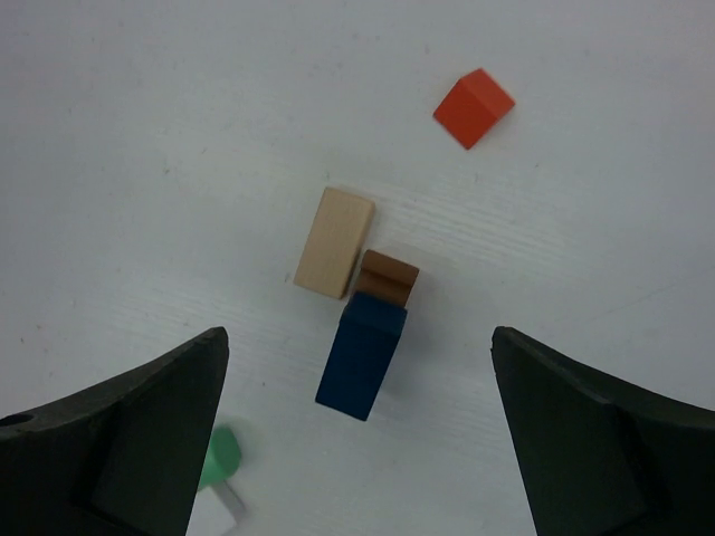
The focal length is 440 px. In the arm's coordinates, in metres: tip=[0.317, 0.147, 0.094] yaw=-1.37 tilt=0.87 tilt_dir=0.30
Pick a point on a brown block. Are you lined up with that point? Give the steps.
Brown block: at (343, 217)
Where the gripper would land, going straight down: (380, 308)
Error right in the picture ≈ -0.022 m
Error up in the picture ≈ 0.048 m
Picture right, in the arm's axes = (cos(yaw), sin(yaw)) = (cos(-1.37), sin(-1.37)) = (0.199, -0.980)
Picture up, in the arm's axes = (-sin(yaw), cos(yaw)) = (0.980, 0.199)
Move = error right × picture right + error up × picture up = -0.022 × (0.199, -0.980) + 0.048 × (0.980, 0.199) = (0.043, 0.031) m
Goal = tip + move = (0.317, 0.147) + (0.043, 0.031) = (0.360, 0.178) m
Length of the move = √(0.043² + 0.031²) = 0.053 m
Lined up (within 0.02 m)? 0.053 ≥ 0.02, so no
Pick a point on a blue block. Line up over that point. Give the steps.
Blue block: at (371, 326)
Where the gripper would land, going straight down: (380, 308)
Error right in the picture ≈ -0.004 m
Error up in the picture ≈ -0.007 m
Picture right, in the arm's axes = (cos(yaw), sin(yaw)) = (cos(-1.37), sin(-1.37)) = (0.199, -0.980)
Picture up, in the arm's axes = (-sin(yaw), cos(yaw)) = (0.980, 0.199)
Move = error right × picture right + error up × picture up = -0.004 × (0.199, -0.980) + (-0.007) × (0.980, 0.199) = (-0.008, 0.003) m
Goal = tip + move = (0.317, 0.147) + (-0.008, 0.003) = (0.309, 0.150) m
Length of the move = √((-0.008)² + 0.003²) = 0.009 m
Already lined up (within 0.02 m)? 0.009 < 0.02, so yes
